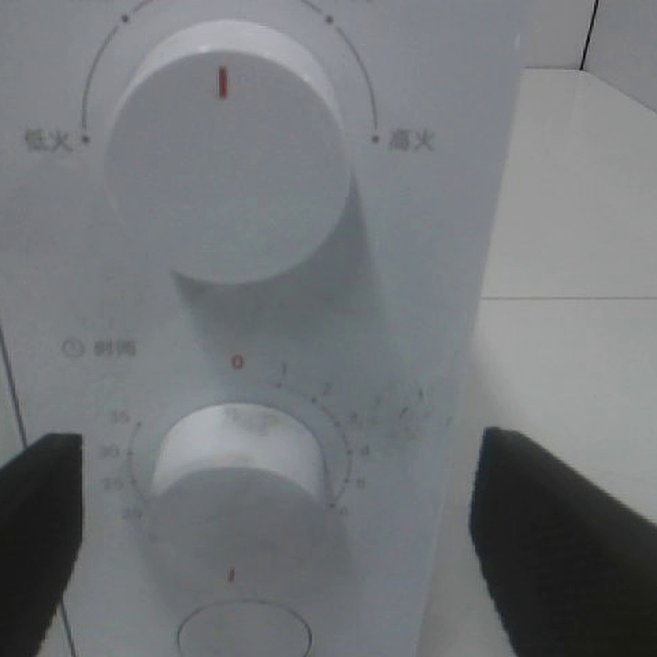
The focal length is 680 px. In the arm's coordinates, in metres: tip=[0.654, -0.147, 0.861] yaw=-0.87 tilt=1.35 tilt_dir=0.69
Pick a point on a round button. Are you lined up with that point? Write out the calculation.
Round button: pixel (241, 634)
Where the gripper would land if lowered vertically: (273, 597)
Offset right in the image ~ -0.006 m
Offset up in the image ~ 0.018 m, after correcting for the viewing angle (in raw pixels, the point is below the landing spot)
Image right, in the arm's axes = (cos(yaw), sin(yaw)) = (cos(-0.87), sin(-0.87)) = (0.645, -0.764)
Image up, in the arm's axes = (-sin(yaw), cos(yaw)) = (0.764, 0.645)
Move = offset right * image right + offset up * image up = -0.006 * (0.645, -0.764) + 0.018 * (0.764, 0.645) = (0.010, 0.016) m
New position = tip + move = (0.654, -0.147) + (0.010, 0.016) = (0.664, -0.131) m
Distance to move = sqrt(0.010**2 + 0.016**2) = 0.019 m
Lined up (within 0.02 m)? 0.019 < 0.02, so yes
